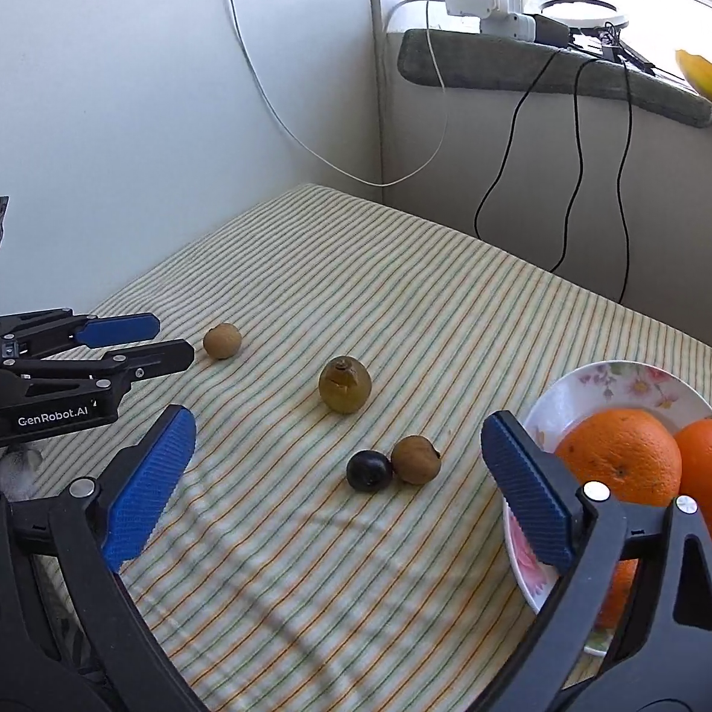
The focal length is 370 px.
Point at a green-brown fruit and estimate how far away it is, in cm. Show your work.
Location: (344, 386)
Edges: (325, 365), (363, 403)
Apparent span = sqrt((363 - 325)^2 + (403 - 365)^2) = 54 px
Physical span: about 3.2 cm
Distance from the camera = focal length * physical span / apparent span = 370 * 3.2 / 54 = 21.9 cm
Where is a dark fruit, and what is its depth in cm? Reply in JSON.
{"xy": [368, 468], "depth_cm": 17.8}
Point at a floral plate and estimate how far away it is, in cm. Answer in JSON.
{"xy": [592, 389], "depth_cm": 18.2}
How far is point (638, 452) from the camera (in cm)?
11.1
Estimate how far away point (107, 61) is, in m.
0.230
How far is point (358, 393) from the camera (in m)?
0.216
